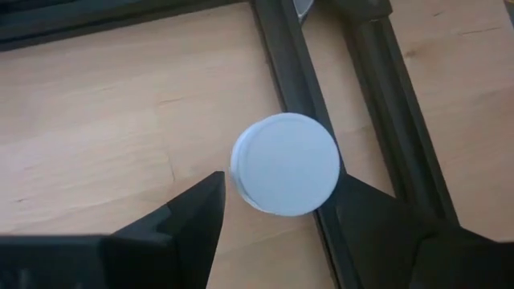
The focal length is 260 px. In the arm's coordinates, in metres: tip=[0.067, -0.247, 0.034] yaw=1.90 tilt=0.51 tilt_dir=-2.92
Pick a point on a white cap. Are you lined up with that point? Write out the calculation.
White cap: pixel (321, 181)
Spot straight below the gripper: (281, 188)
Gap right in the picture ~ 0.012 m
Gap up in the picture ~ 0.003 m
Picture right, in the arm's axes = (cos(yaw), sin(yaw)) = (cos(1.90), sin(1.90)) = (-0.323, 0.946)
Picture up, in the arm's axes = (-sin(yaw), cos(yaw)) = (-0.946, -0.323)
Move = gap right * picture right + gap up * picture up = 0.012 * (-0.323, 0.946) + 0.003 * (-0.946, -0.323) = (-0.007, 0.010) m
Target = tip + move = (0.067, -0.247) + (-0.007, 0.010) = (0.060, -0.237) m
Distance to move = sqrt((-0.007)**2 + 0.010**2) = 0.012 m
Lined up (within 0.02 m)? 0.012 < 0.02, so yes
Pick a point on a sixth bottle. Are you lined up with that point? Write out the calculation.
Sixth bottle: pixel (285, 164)
Spot straight below the gripper: (281, 188)
Gap right in the picture ~ -0.001 m
Gap up in the picture ~ 0.009 m
Picture right, in the arm's axes = (cos(yaw), sin(yaw)) = (cos(1.90), sin(1.90)) = (-0.323, 0.946)
Picture up, in the arm's axes = (-sin(yaw), cos(yaw)) = (-0.946, -0.323)
Move = gap right * picture right + gap up * picture up = -0.001 * (-0.323, 0.946) + 0.009 * (-0.946, -0.323) = (-0.008, -0.004) m
Target = tip + move = (0.067, -0.247) + (-0.008, -0.004) = (0.059, -0.251) m
Distance to move = sqrt((-0.008)**2 + (-0.004)**2) = 0.009 m
Lined up (within 0.02 m)? 0.009 < 0.02, so yes
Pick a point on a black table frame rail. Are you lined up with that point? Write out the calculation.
Black table frame rail: pixel (297, 73)
Spot straight below the gripper: (281, 188)
Gap right in the picture ~ 0.015 m
Gap up in the picture ~ 0.065 m
Picture right, in the arm's axes = (cos(yaw), sin(yaw)) = (cos(1.90), sin(1.90)) = (-0.323, 0.946)
Picture up, in the arm's axes = (-sin(yaw), cos(yaw)) = (-0.946, -0.323)
Move = gap right * picture right + gap up * picture up = 0.015 * (-0.323, 0.946) + 0.065 * (-0.946, -0.323) = (-0.066, -0.007) m
Target = tip + move = (0.067, -0.247) + (-0.066, -0.007) = (0.001, -0.254) m
Distance to move = sqrt((-0.066)**2 + (-0.007)**2) = 0.066 m
Lined up (within 0.02 m)? 0.066 >= 0.02, so no
